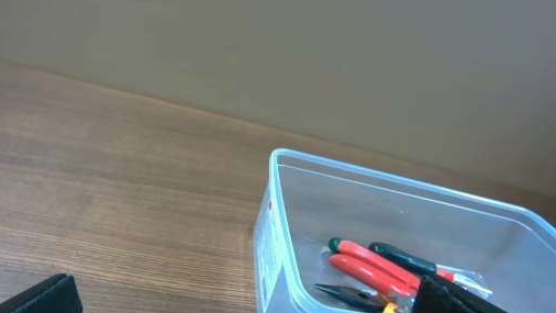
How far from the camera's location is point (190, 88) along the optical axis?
586 mm

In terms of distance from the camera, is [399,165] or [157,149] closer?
[157,149]

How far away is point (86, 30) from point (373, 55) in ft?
1.48

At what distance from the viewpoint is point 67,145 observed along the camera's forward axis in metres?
0.40

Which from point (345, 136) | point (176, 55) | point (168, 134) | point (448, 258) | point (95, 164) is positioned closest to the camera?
point (95, 164)

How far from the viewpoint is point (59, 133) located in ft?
1.36

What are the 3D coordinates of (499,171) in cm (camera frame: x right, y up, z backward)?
(43.5, -3.1, -73.3)

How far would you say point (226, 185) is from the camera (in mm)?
435

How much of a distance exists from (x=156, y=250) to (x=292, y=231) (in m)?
0.14

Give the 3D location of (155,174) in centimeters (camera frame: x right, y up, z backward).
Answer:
(-14.4, -2.0, -40.8)

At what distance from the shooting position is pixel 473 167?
723 millimetres

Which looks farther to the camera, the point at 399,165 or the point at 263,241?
the point at 399,165

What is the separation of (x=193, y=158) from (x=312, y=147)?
228 millimetres

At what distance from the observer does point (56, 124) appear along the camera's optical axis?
42.7 centimetres

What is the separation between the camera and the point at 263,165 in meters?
0.51

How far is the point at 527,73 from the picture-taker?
0.64 meters

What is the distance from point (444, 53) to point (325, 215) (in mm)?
389

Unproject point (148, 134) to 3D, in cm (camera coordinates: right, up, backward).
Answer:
(-17.8, 3.0, -47.9)

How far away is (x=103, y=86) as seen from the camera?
561mm

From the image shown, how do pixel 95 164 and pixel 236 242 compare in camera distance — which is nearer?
pixel 236 242

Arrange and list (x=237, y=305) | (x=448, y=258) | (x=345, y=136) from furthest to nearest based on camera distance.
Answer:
(x=345, y=136), (x=448, y=258), (x=237, y=305)

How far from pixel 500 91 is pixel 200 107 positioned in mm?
519

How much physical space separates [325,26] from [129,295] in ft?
1.53
